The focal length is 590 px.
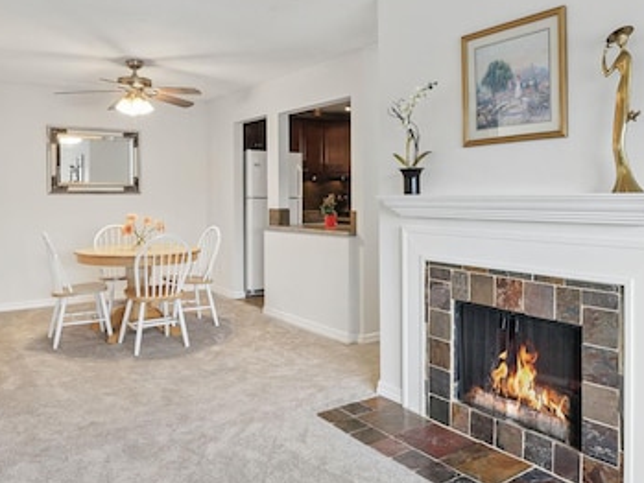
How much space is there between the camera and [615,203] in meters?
2.19

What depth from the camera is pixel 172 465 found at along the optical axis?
272 cm

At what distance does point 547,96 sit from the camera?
2.52m

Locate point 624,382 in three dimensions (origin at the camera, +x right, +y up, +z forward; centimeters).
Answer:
(116, -53, 232)

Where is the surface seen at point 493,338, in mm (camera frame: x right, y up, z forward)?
(843, -466, 2951)

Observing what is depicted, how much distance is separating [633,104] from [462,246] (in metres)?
1.04

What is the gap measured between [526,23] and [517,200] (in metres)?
0.80

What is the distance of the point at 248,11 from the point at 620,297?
9.14 feet

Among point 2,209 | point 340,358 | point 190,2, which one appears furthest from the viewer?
point 2,209

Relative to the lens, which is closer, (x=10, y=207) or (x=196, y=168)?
(x=10, y=207)

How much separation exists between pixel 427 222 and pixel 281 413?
131cm

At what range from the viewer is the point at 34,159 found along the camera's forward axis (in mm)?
6275

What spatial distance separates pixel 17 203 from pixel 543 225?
553 cm

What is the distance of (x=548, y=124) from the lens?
2526 mm

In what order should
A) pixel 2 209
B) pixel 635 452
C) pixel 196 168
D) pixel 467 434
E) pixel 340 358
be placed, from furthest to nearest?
pixel 196 168
pixel 2 209
pixel 340 358
pixel 467 434
pixel 635 452

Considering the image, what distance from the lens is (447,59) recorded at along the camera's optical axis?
2.99 metres

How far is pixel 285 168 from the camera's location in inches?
243

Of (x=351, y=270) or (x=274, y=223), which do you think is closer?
(x=351, y=270)

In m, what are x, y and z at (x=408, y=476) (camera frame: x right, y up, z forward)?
(0.37, -0.99, 2.62)

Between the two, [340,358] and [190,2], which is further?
[340,358]

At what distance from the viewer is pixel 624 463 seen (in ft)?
7.70

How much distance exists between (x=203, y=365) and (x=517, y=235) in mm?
2459

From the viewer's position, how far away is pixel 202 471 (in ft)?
8.78
